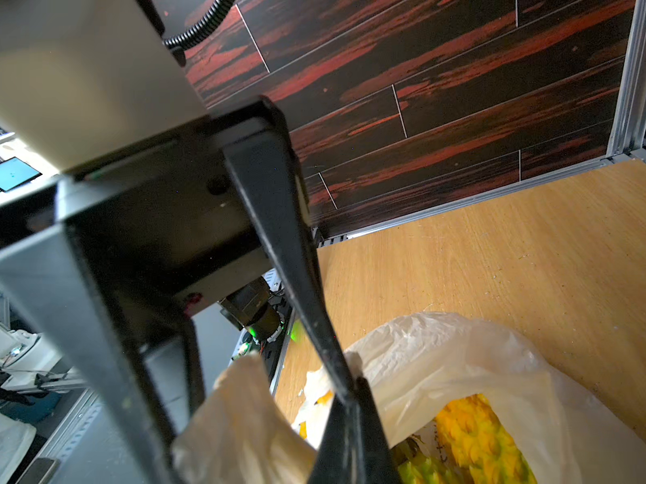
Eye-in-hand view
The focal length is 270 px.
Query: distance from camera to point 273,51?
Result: 54.9 cm
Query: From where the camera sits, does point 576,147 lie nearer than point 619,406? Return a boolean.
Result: False
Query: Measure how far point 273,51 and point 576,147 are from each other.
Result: 67.4 cm
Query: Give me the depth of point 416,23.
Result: 47.8 cm
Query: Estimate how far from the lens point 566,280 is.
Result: 38.0 cm
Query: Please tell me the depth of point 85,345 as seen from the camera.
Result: 6.9 cm
